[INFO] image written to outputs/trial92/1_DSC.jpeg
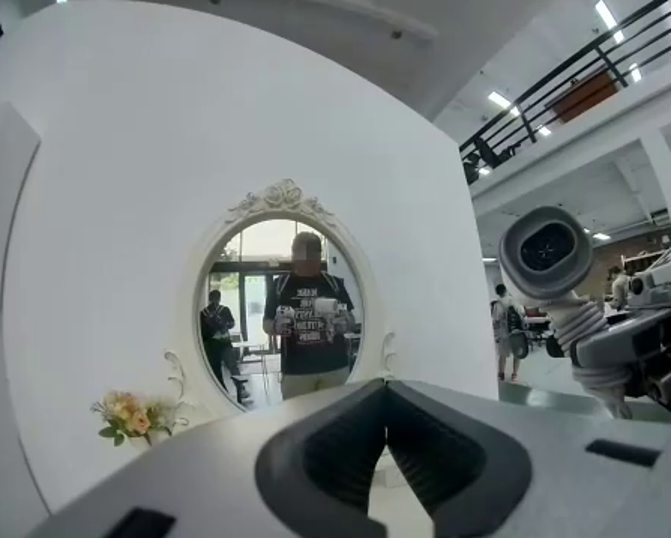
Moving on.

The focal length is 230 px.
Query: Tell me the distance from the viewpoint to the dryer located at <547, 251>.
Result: 12cm or so.
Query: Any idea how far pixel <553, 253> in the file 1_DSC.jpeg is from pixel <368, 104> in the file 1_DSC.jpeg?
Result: Approximately 98cm.
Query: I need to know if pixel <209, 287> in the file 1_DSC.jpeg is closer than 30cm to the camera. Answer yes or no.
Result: No
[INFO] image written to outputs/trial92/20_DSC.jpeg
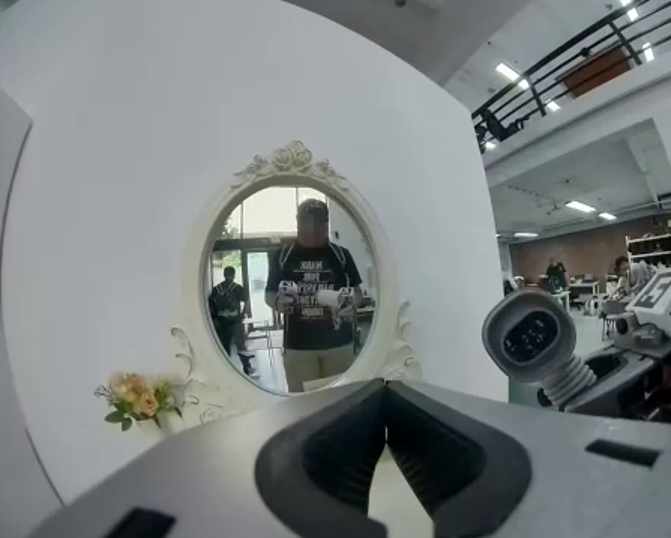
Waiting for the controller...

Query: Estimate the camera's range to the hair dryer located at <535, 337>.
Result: Around 12cm.
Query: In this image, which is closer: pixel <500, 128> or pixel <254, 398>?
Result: Going with pixel <254, 398>.
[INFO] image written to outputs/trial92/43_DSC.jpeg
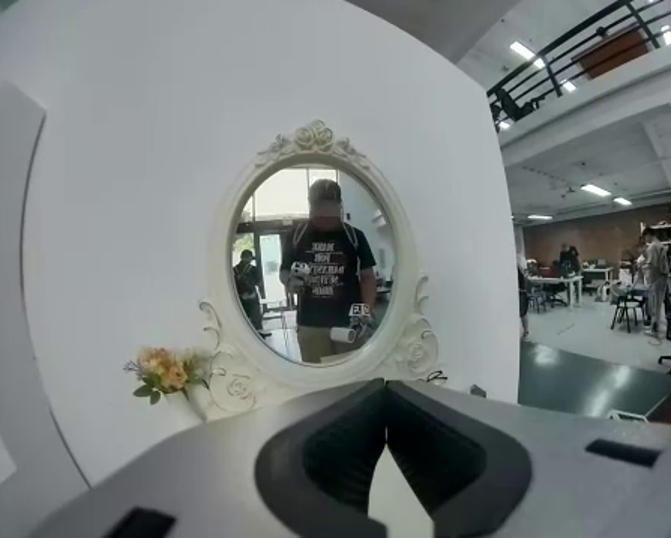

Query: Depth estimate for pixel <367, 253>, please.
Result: Roughly 63cm.
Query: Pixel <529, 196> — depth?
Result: 360cm, roughly.
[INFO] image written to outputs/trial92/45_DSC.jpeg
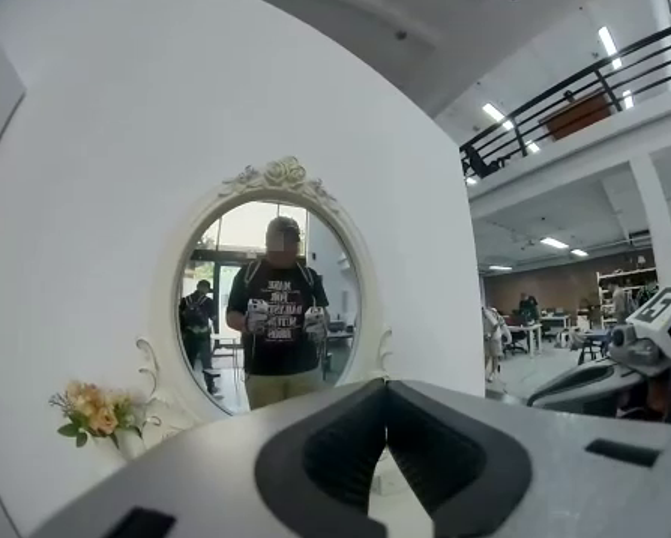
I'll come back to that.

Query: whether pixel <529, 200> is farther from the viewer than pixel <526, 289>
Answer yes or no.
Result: No
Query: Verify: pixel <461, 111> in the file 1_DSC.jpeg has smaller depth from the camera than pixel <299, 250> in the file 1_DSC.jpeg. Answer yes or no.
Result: No
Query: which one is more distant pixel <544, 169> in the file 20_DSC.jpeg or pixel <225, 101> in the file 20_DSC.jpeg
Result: That's pixel <544, 169> in the file 20_DSC.jpeg.
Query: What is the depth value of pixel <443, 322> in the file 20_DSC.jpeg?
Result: I'd say 65cm.
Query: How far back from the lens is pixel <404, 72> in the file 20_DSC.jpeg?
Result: Roughly 74cm from the viewpoint.
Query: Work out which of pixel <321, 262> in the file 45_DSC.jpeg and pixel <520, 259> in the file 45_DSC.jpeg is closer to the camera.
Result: It's pixel <321, 262> in the file 45_DSC.jpeg.
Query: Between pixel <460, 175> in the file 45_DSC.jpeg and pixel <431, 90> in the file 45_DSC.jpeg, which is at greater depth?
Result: Pixel <431, 90> in the file 45_DSC.jpeg is more distant.
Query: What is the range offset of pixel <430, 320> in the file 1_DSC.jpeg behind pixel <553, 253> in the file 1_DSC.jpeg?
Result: Approximately 57cm.
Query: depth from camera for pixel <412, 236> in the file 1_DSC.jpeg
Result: It's about 73cm away.
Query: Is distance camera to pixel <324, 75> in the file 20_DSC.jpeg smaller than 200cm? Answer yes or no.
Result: Yes
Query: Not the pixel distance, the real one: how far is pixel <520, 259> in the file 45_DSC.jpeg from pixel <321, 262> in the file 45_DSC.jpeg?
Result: The distance is about 613cm.
